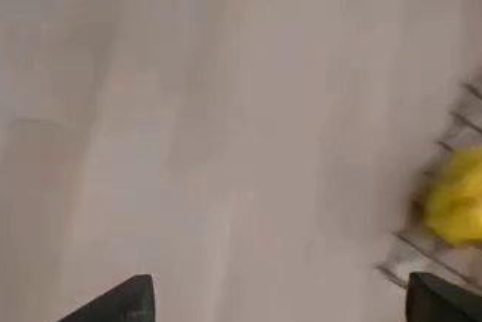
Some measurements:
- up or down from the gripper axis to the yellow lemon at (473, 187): down
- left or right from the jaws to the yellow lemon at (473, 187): right
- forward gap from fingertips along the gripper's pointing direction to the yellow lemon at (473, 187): 0.19m
